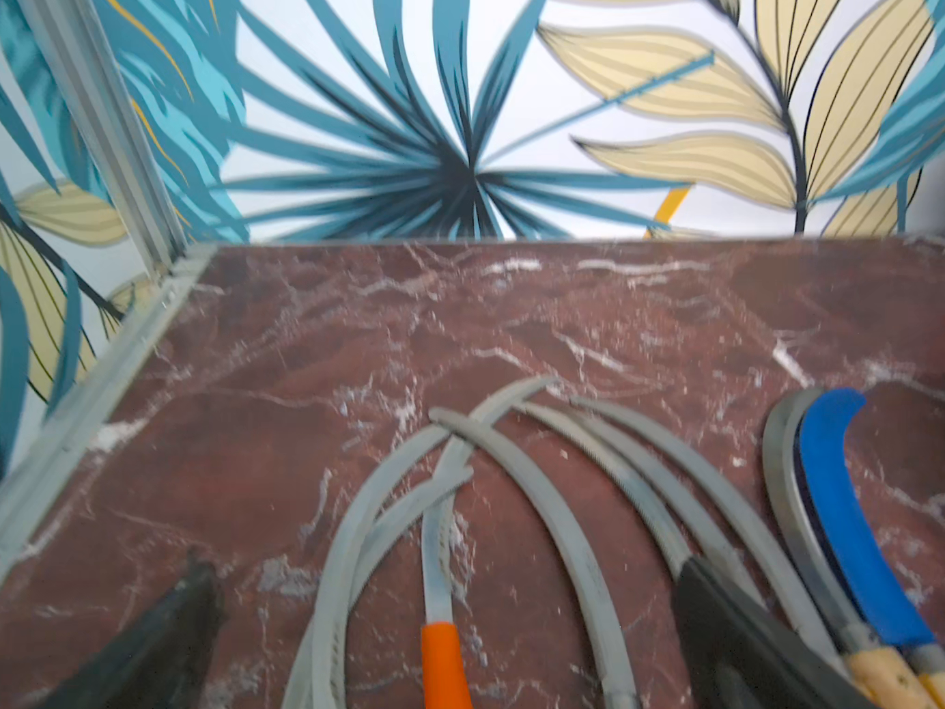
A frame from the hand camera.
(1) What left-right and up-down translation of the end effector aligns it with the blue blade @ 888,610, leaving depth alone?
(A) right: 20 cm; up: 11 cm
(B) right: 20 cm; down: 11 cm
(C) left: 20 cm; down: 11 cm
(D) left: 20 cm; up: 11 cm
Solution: (B)
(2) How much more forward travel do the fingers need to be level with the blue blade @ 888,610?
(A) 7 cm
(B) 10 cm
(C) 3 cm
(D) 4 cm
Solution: (A)
